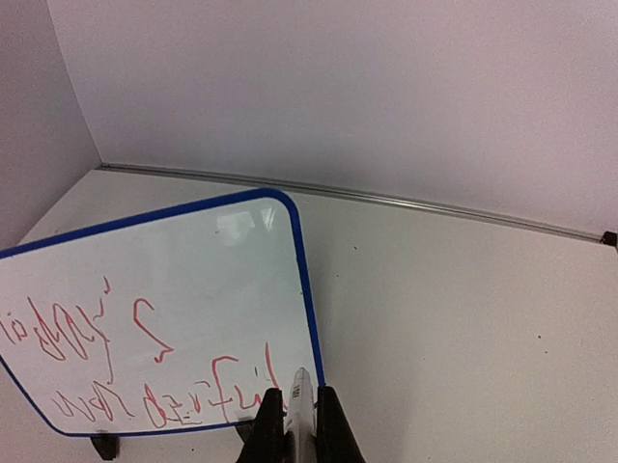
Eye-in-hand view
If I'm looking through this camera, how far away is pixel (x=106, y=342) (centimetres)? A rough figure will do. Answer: 22 centimetres or so.
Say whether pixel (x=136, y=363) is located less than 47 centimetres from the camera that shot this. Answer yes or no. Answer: yes
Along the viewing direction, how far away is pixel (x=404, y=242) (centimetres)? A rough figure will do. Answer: Pixel (x=404, y=242) sits about 45 centimetres away.
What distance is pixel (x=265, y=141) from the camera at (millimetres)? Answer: The depth is 555 millimetres.
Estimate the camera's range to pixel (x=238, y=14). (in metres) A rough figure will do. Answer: Roughly 0.41 metres.
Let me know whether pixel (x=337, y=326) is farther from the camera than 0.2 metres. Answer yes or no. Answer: yes
